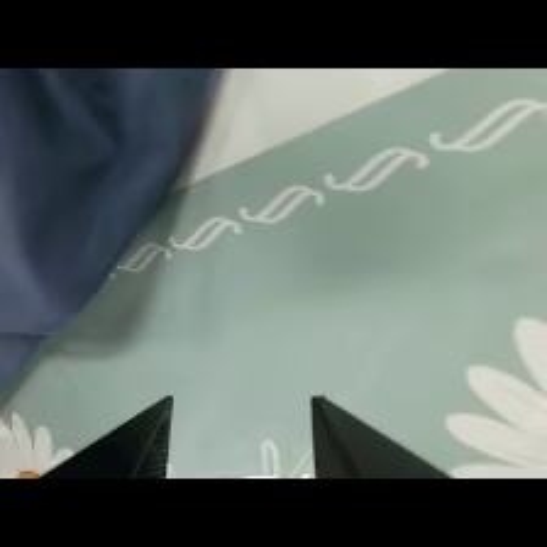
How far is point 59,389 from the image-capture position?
31.5 centimetres

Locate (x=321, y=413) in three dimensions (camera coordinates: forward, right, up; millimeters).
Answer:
(179, 27, -35)

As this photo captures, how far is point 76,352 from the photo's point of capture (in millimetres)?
294

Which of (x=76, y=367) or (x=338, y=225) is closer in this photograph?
(x=338, y=225)

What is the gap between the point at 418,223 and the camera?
0.182 meters

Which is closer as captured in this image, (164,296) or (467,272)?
(467,272)

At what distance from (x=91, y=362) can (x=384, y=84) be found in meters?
0.196

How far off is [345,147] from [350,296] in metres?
0.053

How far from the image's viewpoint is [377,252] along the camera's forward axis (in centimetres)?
19.3

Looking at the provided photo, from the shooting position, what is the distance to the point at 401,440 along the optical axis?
21.4cm

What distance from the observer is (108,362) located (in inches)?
11.23

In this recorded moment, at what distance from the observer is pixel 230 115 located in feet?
0.660

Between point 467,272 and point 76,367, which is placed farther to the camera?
point 76,367

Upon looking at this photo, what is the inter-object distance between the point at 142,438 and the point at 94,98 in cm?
14.2

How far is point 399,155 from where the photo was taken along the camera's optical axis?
0.579ft

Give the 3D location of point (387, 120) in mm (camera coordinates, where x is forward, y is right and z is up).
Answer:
(176, 47, 57)

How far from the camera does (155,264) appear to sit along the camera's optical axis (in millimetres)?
244

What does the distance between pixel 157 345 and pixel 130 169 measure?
0.082 m

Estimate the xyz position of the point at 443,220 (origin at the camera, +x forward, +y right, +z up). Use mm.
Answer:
(178, 65, 26)

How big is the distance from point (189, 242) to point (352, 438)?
0.362 feet

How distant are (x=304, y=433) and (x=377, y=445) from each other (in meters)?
0.089
